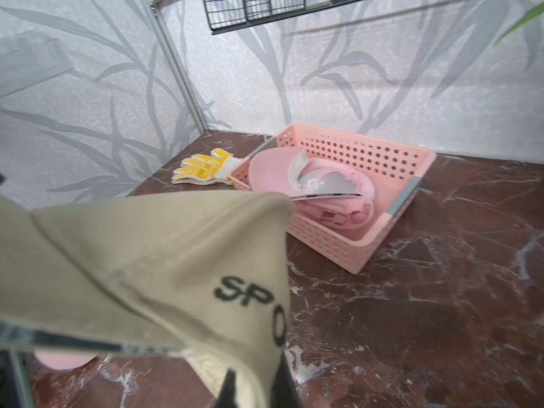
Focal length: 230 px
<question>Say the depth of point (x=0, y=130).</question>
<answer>About 486 mm</answer>
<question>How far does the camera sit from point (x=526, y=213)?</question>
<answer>About 356 mm</answer>
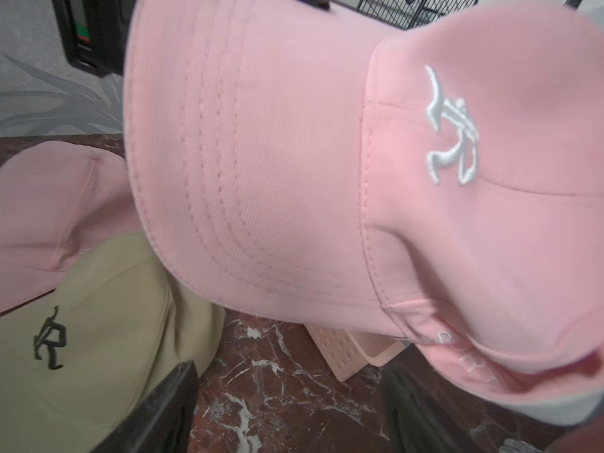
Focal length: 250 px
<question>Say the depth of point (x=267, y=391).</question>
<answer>About 306 mm</answer>
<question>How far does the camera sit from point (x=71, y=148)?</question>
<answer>About 306 mm</answer>
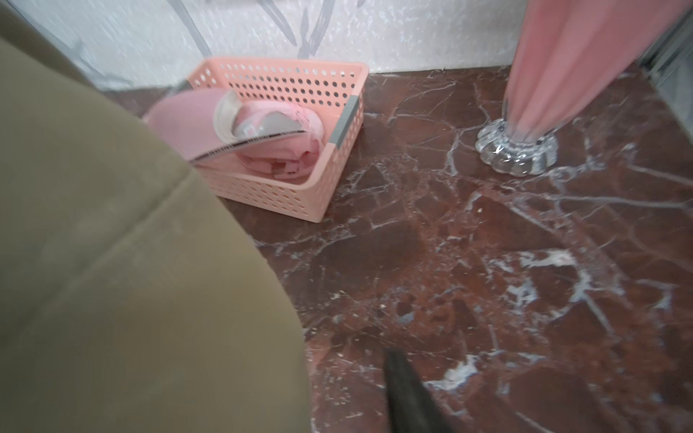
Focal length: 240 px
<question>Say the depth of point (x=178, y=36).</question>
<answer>About 502 mm</answer>
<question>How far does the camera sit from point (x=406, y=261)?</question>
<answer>About 276 mm</answer>
